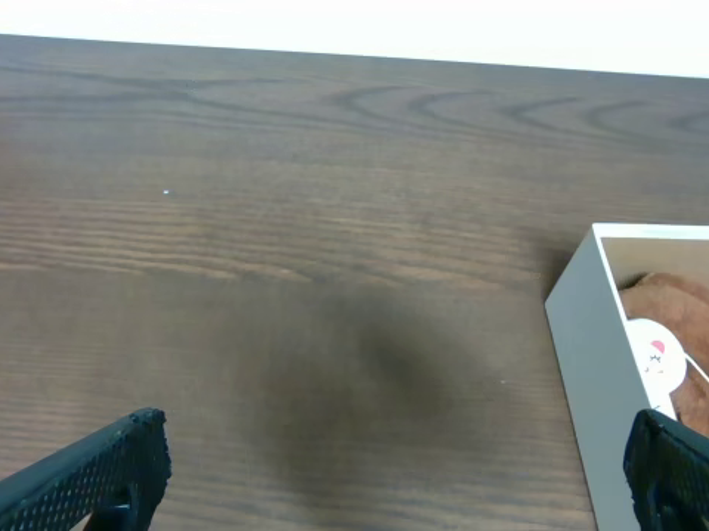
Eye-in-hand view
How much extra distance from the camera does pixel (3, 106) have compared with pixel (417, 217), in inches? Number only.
3.7

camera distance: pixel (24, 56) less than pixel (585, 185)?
no

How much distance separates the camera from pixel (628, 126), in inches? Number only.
20.8

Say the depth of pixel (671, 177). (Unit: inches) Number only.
18.8

